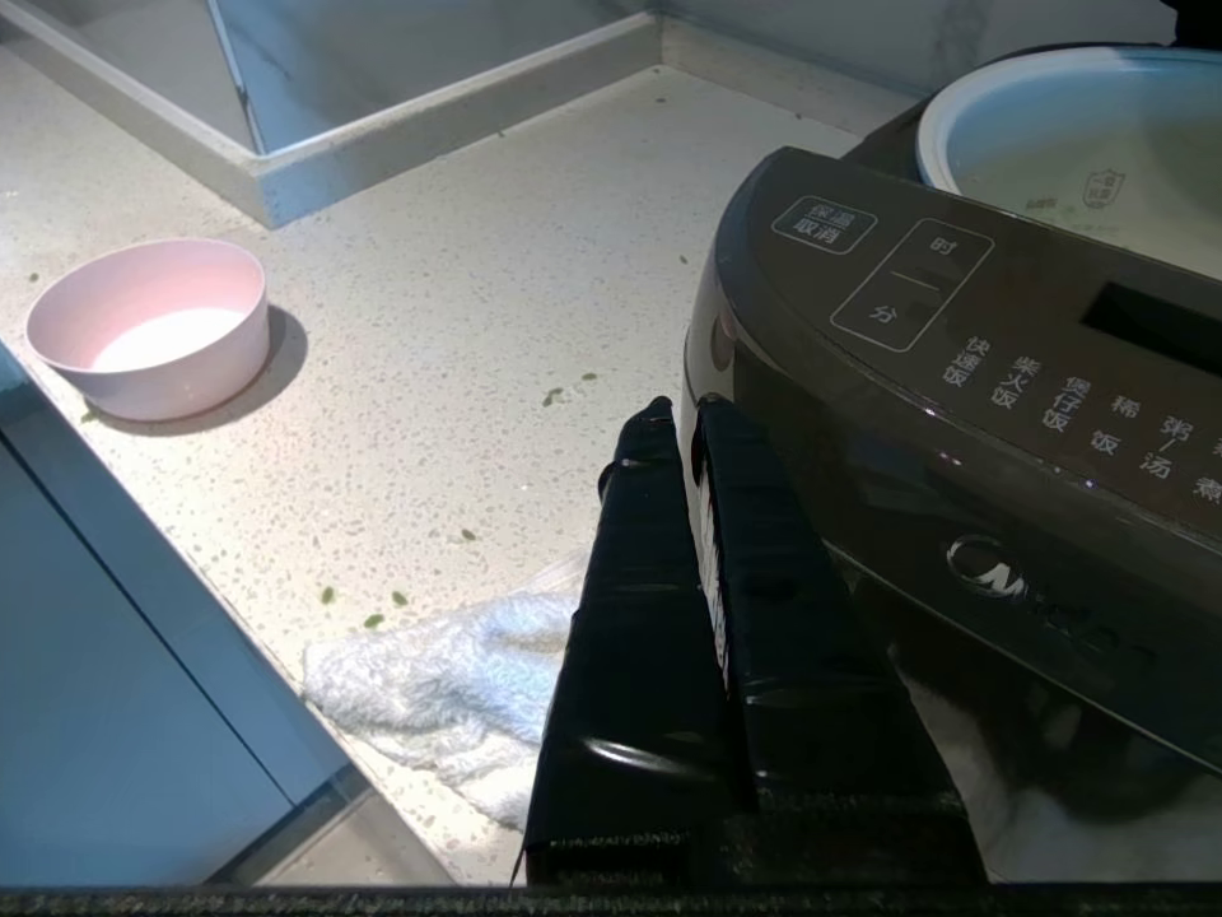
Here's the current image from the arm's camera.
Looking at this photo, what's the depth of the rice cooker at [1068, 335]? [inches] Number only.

6.6

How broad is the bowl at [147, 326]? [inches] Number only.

4.5

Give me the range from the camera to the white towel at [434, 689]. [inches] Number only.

11.8

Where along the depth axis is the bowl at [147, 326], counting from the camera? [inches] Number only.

18.8

